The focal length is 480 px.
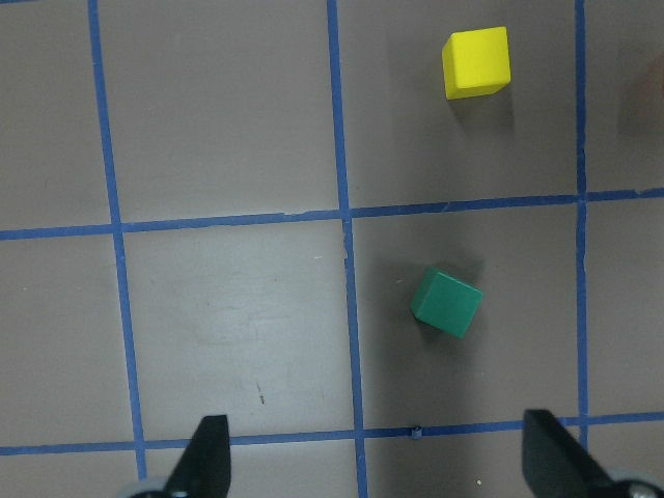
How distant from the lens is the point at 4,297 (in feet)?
1.675

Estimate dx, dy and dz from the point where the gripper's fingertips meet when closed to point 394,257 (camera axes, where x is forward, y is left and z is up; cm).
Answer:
(33.8, -5.0, 5.0)

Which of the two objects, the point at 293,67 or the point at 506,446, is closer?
the point at 293,67

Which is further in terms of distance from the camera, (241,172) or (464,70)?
(241,172)

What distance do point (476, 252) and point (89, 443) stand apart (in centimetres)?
46.6

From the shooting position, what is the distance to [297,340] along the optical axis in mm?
511

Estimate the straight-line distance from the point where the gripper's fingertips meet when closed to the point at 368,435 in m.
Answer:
0.387

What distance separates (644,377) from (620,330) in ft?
0.191

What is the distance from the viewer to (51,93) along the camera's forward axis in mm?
487

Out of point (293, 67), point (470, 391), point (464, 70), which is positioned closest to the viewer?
point (464, 70)

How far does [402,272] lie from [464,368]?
12.3 cm

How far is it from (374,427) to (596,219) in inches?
12.51

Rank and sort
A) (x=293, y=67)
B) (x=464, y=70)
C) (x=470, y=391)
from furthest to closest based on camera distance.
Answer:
(x=470, y=391), (x=293, y=67), (x=464, y=70)

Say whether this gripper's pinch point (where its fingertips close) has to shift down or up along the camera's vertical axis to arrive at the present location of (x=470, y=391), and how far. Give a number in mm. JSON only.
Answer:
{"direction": "down", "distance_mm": 92}

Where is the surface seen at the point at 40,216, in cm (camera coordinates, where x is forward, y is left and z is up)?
(50.1, 30.6, 3.6)

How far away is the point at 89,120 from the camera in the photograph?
490 mm

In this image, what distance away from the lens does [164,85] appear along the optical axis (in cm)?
48.5

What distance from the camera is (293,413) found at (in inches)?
20.43

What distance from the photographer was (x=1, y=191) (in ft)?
1.637

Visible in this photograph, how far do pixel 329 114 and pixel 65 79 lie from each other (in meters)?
0.269

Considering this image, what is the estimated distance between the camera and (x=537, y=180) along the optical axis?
48.8 cm

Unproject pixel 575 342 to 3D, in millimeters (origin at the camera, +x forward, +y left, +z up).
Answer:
(505, -252, -97)

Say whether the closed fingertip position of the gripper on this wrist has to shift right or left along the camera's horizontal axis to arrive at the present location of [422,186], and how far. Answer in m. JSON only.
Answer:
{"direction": "right", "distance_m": 0.077}

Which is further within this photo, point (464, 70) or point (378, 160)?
point (378, 160)

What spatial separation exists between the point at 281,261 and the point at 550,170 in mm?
289

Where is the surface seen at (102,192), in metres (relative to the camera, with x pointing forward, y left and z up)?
(0.497, 0.240, 0.061)

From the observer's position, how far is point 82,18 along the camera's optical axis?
0.479 m
